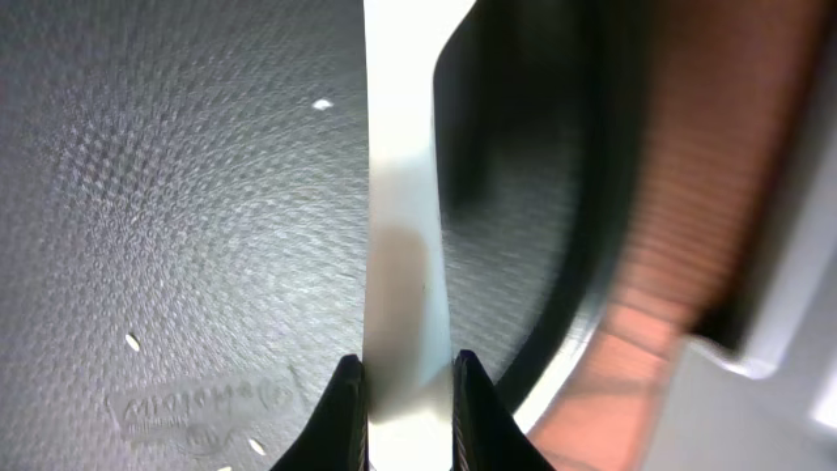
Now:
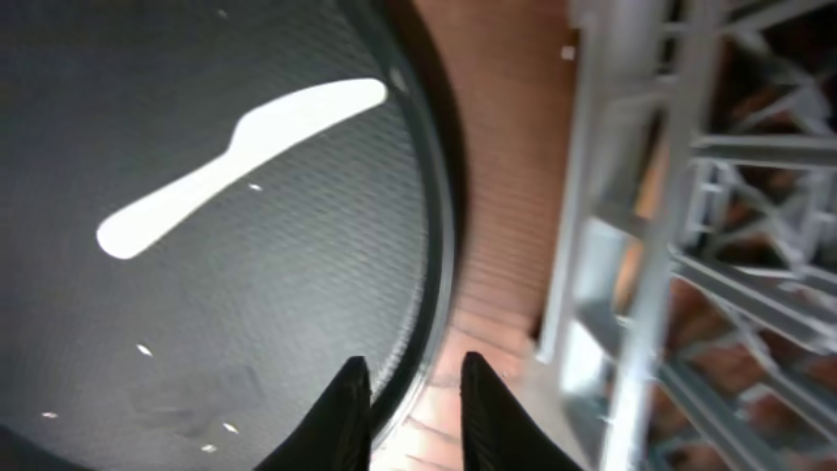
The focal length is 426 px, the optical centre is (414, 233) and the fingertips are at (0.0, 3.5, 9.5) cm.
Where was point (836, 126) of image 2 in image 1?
out of view
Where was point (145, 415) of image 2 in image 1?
[137, 428]
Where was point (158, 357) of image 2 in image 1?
[157, 353]
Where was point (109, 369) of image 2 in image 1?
[84, 367]
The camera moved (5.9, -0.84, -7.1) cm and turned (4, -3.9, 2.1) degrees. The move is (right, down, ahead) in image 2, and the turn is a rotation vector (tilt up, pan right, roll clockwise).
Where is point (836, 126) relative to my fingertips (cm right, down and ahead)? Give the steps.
In image 1: out of view, so can't triangulate
Depth by eye ~ 18.2 cm
Right of the camera ~ 18.2 cm
Down from the camera ~ -4.6 cm
From the fingertips = (right, down, depth) - fingertips = (18.2, -4.6, 18.2) - (0.0, 3.5, 9.5) = (18.2, -8.1, 8.7) cm
Between the fingers? no
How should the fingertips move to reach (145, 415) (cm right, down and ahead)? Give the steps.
In image 1: (137, 428)
Lens distortion: small
Corrected for the turn = (137, 428) rotated by (-4, 3.9, -2.1) degrees = (175, 466)
Parallax in y = 466 - 415 = 51 px
Pixels from centre = 466 - 233 = 233 px
Depth = (focal length * move down - pixels from centre * move ahead) / parallax = (426 * (-0.84) - 233 * (-7.1)) / 51 = (-357.84 - (-1654.3)) / 51 = 1296.46 / 51 = 25.4 cm
Right of the camera ~ -16.3 cm
Down from the camera ~ 10.9 cm
From the fingertips = (right, down, depth) - fingertips = (-16.3, 10.9, 25.4) - (0.0, 3.5, 9.5) = (-16.3, 7.4, 15.9) cm
Between the fingers? no
